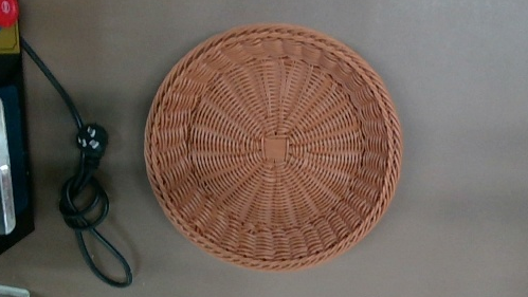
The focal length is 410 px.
From the image, the width of the basket seen at (273,134) is estimated at 29.4 cm.
Along the camera's viewing axis, the basket seen at (273,134) is 50.7 cm out.
